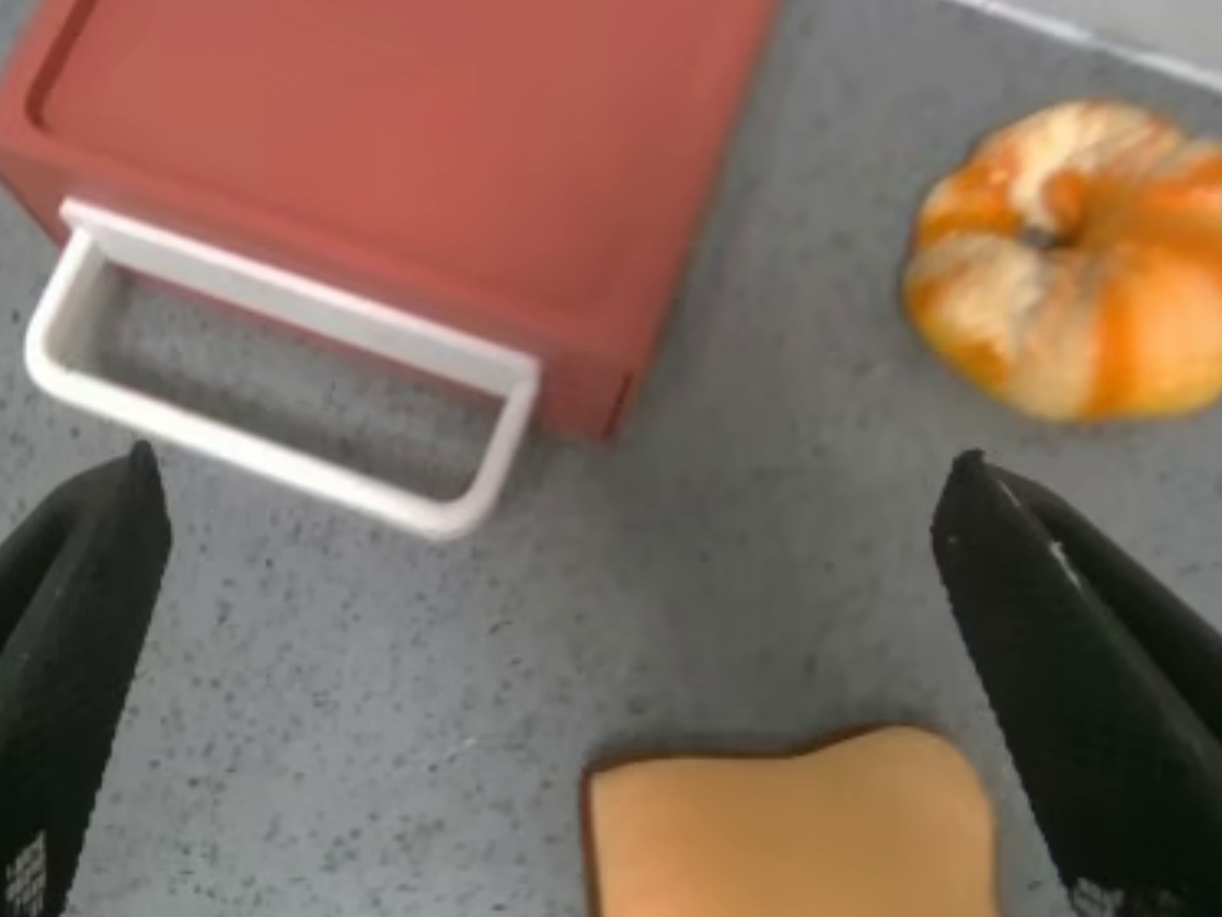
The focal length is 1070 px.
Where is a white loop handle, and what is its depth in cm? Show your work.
Position in the image: (349, 320)
Edges: (43, 293), (514, 459)
Size in the image = sqrt((514 - 43)^2 + (459 - 293)^2) = 499 px
Actual size ≈ 15.1 cm
Depth = focal length * actual size / size in the image = 1070 * 15.1 / 499 = 32.4 cm
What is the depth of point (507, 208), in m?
0.29
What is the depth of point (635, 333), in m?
0.28
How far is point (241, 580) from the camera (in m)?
0.34
